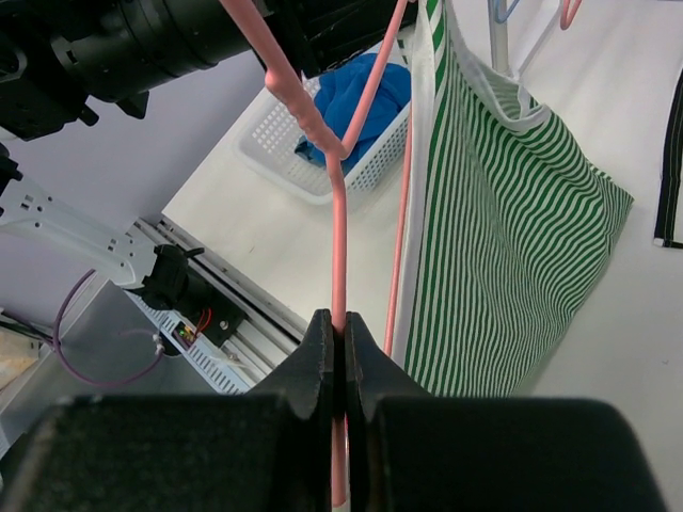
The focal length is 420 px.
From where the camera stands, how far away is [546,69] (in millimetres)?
651

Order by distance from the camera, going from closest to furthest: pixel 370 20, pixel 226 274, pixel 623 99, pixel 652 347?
1. pixel 370 20
2. pixel 652 347
3. pixel 623 99
4. pixel 226 274

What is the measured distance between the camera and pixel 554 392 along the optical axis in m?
0.460

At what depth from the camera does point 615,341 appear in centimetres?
45.8

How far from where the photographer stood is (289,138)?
2.515 ft

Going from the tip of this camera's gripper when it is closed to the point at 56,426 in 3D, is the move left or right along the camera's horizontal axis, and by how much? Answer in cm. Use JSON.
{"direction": "left", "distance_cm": 2.1}

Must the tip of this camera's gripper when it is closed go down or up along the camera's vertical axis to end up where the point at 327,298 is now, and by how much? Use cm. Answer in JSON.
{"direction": "down", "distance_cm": 3.7}

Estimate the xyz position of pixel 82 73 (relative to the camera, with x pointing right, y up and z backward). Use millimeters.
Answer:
(-147, 105, -230)

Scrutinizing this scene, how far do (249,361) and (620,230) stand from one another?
0.530 m

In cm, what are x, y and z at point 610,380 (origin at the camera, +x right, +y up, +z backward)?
(28.5, -12.9, -44.5)

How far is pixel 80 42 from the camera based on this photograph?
8.73 inches

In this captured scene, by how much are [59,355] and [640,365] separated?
937 millimetres

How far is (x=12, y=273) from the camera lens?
758mm

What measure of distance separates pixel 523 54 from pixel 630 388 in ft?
1.702

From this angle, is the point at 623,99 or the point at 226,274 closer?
the point at 623,99

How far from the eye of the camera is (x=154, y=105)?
82.2 centimetres

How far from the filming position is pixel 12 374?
2.639ft

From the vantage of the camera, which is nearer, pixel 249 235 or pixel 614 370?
pixel 614 370

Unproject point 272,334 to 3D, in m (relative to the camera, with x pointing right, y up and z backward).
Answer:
(-0.112, -0.112, -0.637)

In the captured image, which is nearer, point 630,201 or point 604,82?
point 630,201

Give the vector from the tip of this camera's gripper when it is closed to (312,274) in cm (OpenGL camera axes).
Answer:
(-5.1, -0.3, -50.7)

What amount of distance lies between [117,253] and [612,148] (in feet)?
2.210

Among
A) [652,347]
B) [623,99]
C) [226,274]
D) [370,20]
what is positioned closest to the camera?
[370,20]

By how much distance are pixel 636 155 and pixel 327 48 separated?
49.3cm

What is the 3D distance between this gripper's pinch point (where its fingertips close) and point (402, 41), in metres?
0.177

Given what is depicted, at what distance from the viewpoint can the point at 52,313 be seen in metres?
0.844

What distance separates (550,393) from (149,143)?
0.833 meters
